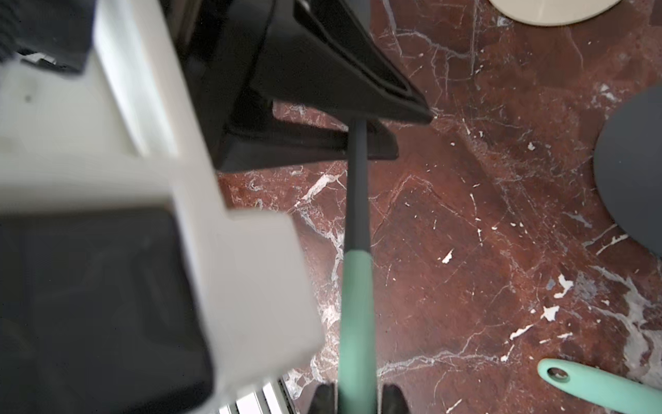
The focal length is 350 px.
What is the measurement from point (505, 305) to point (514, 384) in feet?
0.175

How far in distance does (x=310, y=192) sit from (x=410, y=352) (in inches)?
6.65

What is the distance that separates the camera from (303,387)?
12.37 inches

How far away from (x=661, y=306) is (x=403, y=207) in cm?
19.8

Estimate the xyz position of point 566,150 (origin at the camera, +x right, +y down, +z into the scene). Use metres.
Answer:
(0.196, -0.044, 0.275)

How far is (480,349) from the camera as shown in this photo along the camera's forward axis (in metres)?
0.268

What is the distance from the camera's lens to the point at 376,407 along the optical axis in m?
0.084

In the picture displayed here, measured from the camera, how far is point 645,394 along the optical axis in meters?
0.209

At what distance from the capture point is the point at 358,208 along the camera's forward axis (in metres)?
0.115

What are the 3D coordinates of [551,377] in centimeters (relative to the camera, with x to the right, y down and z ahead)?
(15.8, 11.3, 24.0)

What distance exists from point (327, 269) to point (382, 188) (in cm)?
8.9

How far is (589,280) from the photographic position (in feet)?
0.819

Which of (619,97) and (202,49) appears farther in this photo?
(619,97)

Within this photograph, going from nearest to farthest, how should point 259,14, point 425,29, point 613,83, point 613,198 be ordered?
point 259,14 → point 613,198 → point 613,83 → point 425,29

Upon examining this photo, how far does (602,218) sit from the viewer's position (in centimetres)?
25.5

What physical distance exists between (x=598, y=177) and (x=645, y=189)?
0.031 m

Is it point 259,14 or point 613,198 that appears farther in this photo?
point 613,198

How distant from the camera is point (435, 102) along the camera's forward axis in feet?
1.080

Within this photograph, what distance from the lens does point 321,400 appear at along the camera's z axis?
86 mm

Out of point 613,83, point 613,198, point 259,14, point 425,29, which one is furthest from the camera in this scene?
point 425,29

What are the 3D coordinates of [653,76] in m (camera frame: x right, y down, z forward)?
(0.261, -0.098, 0.262)

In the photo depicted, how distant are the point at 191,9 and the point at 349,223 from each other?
6.9cm

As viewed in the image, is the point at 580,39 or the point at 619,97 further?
the point at 580,39
